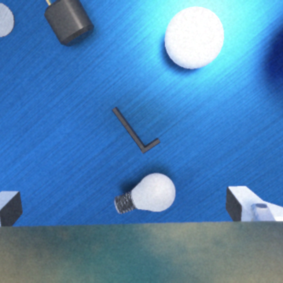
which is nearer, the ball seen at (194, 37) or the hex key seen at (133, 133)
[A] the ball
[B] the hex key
A
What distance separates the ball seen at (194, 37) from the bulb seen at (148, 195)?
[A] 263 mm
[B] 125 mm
B
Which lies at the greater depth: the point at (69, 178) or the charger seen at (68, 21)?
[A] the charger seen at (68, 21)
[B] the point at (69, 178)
B
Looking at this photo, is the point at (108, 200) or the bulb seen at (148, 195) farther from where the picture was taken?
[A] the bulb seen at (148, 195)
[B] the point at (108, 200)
B
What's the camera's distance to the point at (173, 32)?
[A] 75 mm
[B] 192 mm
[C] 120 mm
B
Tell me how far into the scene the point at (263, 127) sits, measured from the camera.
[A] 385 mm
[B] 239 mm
B
